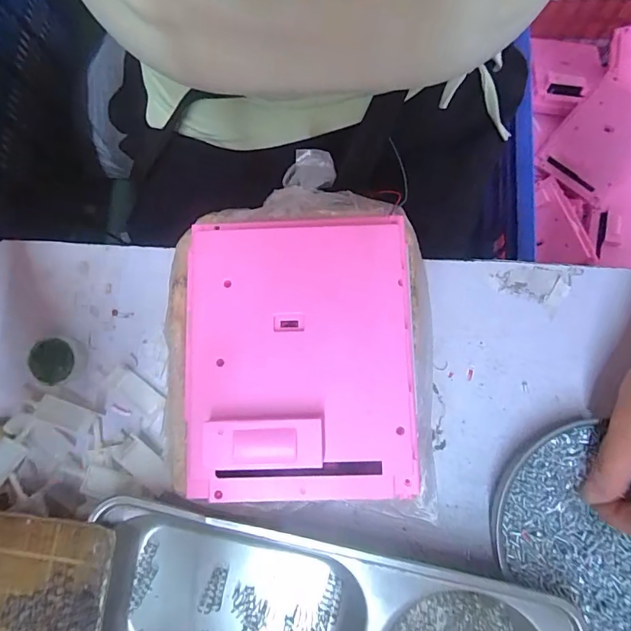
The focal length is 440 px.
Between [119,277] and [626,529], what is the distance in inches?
13.67

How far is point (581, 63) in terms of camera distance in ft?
2.330

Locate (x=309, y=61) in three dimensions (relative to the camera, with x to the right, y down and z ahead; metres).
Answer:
(-0.003, -0.131, 0.228)

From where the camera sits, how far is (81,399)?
303 mm

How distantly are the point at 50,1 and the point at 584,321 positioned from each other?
1294 mm

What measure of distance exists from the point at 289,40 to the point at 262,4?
21mm

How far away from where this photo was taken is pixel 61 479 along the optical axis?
28.7 centimetres

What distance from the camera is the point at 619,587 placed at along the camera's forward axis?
0.260 meters

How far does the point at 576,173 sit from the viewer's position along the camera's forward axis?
70.4 centimetres

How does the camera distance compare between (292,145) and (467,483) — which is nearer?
(467,483)

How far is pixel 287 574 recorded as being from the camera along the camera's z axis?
0.280 metres

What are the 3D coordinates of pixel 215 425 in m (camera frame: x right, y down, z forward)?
(-0.051, 0.056, 0.224)

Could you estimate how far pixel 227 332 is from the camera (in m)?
0.246

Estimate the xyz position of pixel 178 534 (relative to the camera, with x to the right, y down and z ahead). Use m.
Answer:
(-0.088, 0.141, 0.284)

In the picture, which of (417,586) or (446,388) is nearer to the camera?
(417,586)

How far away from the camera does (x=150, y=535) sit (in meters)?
0.282

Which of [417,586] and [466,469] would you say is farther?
[466,469]

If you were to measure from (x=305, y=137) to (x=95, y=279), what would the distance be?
0.632 ft

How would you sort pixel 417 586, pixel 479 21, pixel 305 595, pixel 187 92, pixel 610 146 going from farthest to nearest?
pixel 610 146, pixel 187 92, pixel 305 595, pixel 417 586, pixel 479 21

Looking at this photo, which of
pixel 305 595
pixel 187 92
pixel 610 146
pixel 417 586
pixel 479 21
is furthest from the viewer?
pixel 610 146

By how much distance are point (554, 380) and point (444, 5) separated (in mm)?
229

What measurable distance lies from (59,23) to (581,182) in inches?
46.54

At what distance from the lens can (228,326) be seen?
0.246 metres
